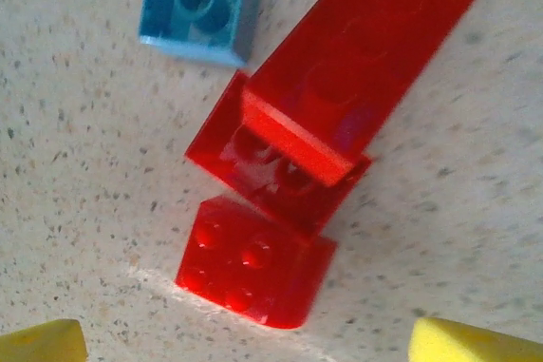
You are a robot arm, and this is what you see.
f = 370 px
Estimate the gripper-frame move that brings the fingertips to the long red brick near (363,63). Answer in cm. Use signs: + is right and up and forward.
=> (2.8, 6.2, 2.7)
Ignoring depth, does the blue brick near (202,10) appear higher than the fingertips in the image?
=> yes
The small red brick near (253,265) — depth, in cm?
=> 11.8
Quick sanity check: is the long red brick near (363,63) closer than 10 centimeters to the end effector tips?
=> yes
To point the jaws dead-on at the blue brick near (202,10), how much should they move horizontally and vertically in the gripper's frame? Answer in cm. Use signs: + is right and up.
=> (-1.3, 7.4)
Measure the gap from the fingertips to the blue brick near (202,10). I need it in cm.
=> 9.5
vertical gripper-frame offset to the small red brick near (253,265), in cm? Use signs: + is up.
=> 0.1
